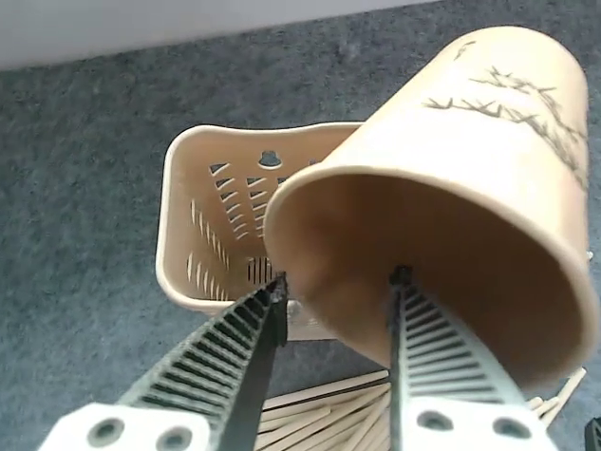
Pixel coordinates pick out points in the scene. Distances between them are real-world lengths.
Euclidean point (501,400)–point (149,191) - 12.2in
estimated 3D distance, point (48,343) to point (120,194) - 4.7in
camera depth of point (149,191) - 13.4in
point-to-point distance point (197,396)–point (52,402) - 10.1in
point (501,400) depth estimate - 3.2in
